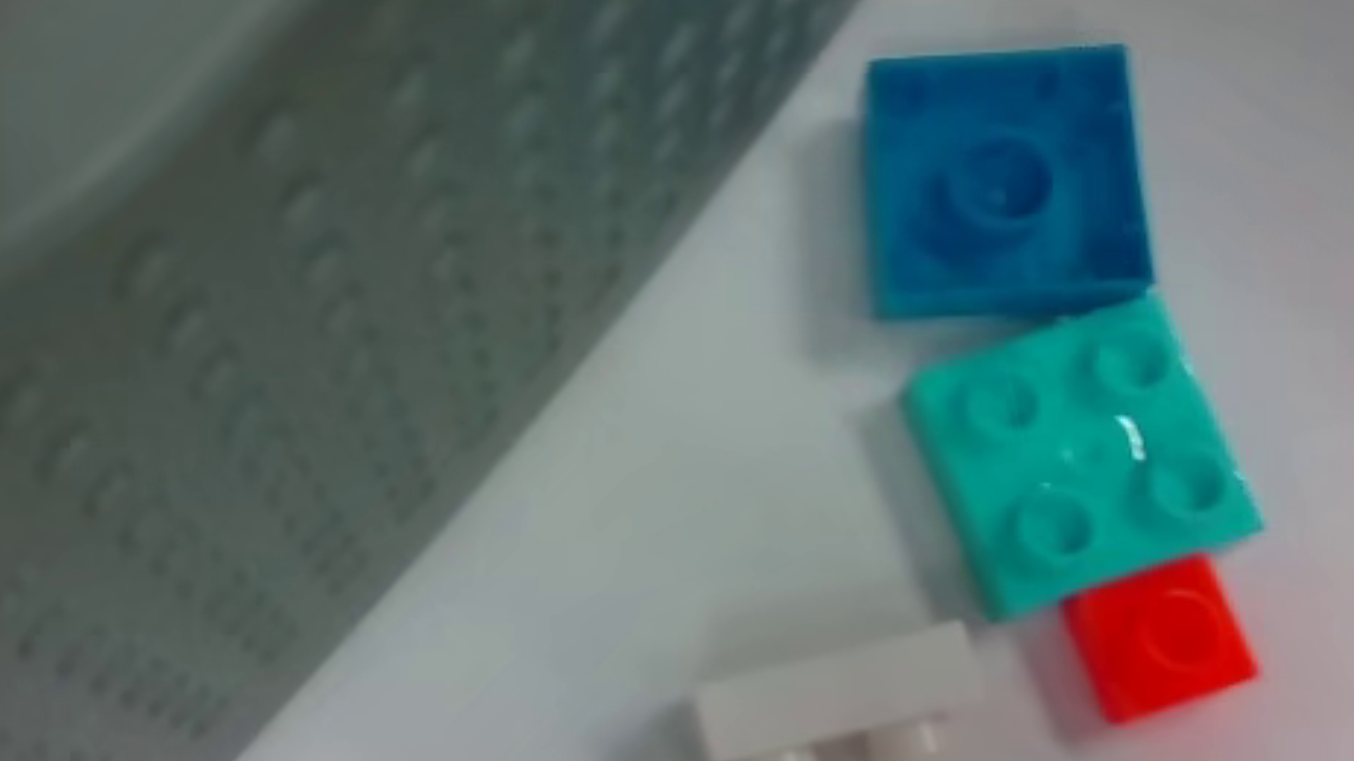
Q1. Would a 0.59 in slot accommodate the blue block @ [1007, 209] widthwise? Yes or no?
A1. No.

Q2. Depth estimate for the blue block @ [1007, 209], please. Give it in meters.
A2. ~0.223 m.

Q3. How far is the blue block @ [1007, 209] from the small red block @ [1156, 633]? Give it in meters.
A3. ~0.054 m.

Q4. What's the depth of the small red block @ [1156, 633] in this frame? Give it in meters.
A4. ~0.207 m.

